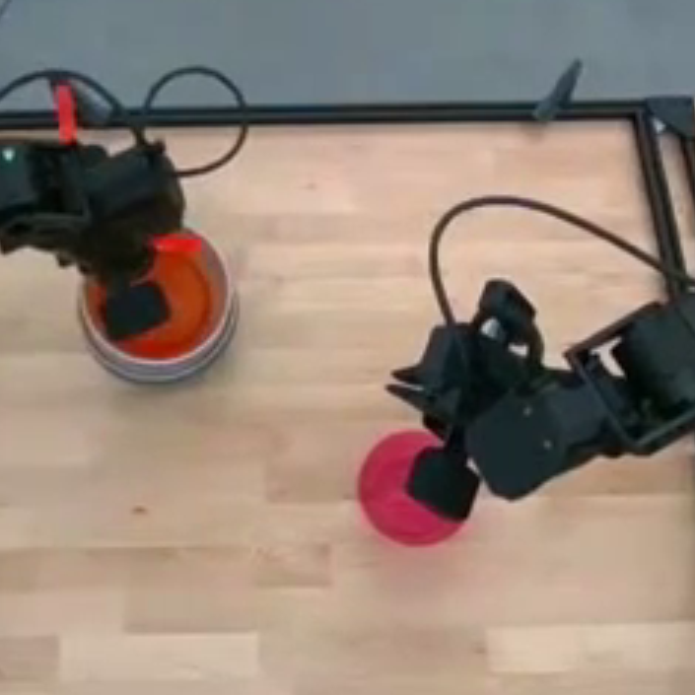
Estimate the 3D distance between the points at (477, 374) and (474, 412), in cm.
2.7
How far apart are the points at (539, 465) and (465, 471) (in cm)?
12.7
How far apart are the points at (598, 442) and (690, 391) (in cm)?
6.5
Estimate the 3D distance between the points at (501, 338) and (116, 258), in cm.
35.3
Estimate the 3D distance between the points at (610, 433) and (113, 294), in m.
0.46
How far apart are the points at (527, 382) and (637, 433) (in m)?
0.09
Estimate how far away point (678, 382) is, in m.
0.58
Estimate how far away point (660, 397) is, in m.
0.59
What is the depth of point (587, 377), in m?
0.61
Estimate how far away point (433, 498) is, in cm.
67.4
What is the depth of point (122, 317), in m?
0.86
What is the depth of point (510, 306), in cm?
72.7
